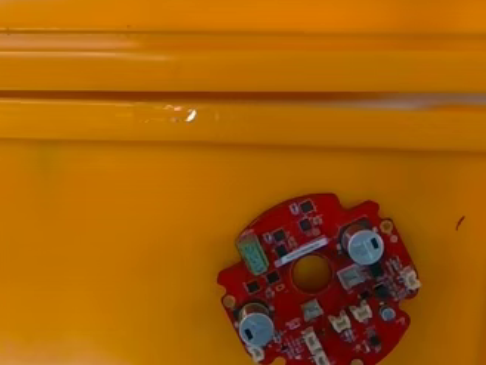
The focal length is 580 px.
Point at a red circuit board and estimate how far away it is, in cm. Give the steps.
Pixel: (356, 319)
Opposite edges: (237, 330), (403, 246)
Size in the image = √((403 − 237)² + (330 − 246)²) = 186 px
Physical size ≈ 8.9 cm
Depth = focal length × physical size ÷ size in the image = 580 × 8.9 ÷ 186 = 27.8 cm
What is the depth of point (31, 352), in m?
0.30
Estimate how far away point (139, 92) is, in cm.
21.1
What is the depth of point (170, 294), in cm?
29.0
